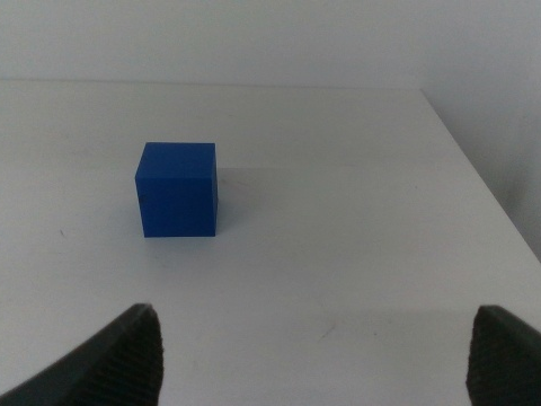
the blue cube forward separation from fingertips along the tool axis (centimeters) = 23.7
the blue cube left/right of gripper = left
